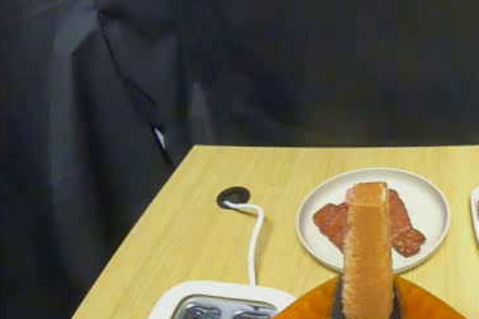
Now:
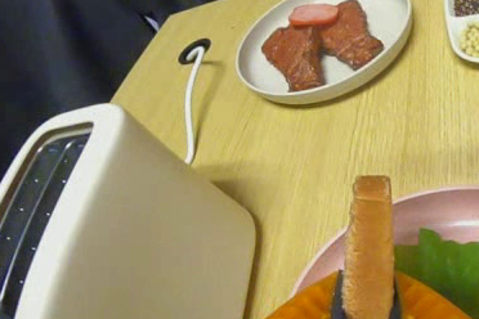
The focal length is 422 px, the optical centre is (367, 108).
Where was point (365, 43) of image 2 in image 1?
[411, 234]
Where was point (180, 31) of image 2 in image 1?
[210, 169]
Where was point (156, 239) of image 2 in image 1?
out of view
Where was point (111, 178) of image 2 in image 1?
out of view
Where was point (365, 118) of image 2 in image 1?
hidden
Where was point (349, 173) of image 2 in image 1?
out of view
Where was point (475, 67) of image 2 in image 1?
out of view
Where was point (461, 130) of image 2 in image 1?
out of view
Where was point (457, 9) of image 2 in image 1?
out of view
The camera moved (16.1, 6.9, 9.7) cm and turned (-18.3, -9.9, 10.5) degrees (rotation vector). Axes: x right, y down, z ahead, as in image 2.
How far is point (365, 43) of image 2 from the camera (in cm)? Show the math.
Same point in image 1: (411, 234)
Lens distortion: too large to triangulate
Depth ≈ 42.1 cm
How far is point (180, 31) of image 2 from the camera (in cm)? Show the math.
Same point in image 1: (210, 169)
Lens distortion: too large to triangulate
Depth ≈ 63.1 cm
